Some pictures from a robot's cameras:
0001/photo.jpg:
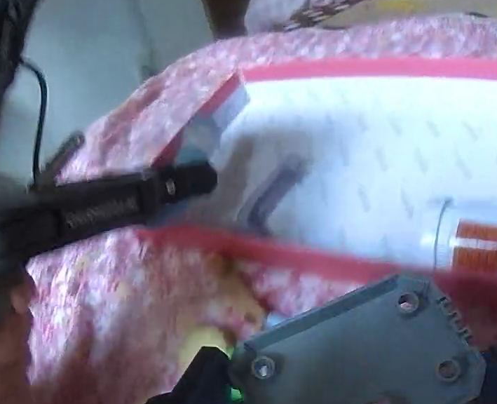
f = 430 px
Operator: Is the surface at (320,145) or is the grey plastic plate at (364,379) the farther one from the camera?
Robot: The surface at (320,145)
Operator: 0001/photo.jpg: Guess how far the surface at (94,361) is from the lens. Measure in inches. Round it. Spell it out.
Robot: Ten inches
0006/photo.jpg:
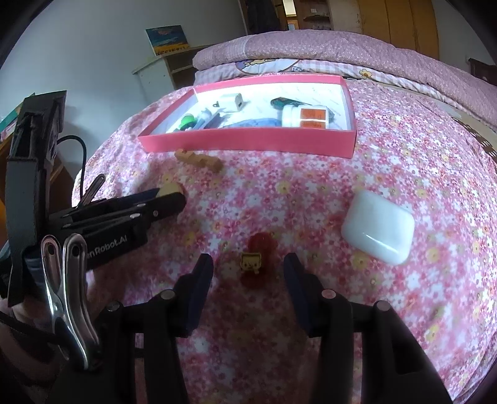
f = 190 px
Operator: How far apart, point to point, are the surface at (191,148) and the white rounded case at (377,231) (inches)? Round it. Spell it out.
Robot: Eight inches
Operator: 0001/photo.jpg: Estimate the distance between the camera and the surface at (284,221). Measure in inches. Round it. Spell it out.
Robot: Ten inches
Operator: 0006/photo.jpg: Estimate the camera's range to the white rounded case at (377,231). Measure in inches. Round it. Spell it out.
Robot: Four inches
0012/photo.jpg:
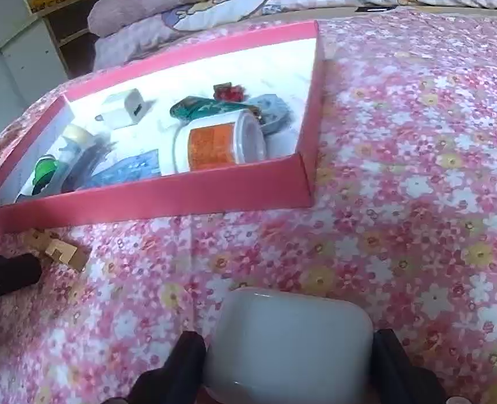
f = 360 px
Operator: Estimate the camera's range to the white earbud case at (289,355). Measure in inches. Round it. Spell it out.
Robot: Four inches
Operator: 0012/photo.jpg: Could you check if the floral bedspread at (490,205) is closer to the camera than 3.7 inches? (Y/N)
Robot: N
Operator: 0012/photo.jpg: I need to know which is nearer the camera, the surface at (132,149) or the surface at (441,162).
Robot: The surface at (441,162)
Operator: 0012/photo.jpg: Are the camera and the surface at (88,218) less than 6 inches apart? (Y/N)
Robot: N
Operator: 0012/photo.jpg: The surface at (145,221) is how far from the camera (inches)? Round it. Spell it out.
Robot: Eight inches
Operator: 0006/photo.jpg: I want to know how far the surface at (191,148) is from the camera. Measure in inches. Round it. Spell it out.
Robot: Nine inches
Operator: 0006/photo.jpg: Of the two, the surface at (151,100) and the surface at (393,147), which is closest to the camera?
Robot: The surface at (393,147)
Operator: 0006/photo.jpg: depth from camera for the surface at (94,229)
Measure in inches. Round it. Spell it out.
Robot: Three inches
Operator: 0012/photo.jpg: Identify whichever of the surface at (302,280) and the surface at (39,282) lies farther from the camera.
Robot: The surface at (39,282)
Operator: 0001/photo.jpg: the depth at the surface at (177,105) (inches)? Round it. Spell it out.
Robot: Twenty inches
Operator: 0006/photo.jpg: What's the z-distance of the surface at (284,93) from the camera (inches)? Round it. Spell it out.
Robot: Eleven inches
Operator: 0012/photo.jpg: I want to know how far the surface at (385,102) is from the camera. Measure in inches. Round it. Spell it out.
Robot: Eight inches
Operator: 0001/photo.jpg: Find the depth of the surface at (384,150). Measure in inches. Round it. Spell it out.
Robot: Eleven inches
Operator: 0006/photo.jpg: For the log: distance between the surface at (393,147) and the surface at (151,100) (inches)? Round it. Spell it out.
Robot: Sixty-seven inches
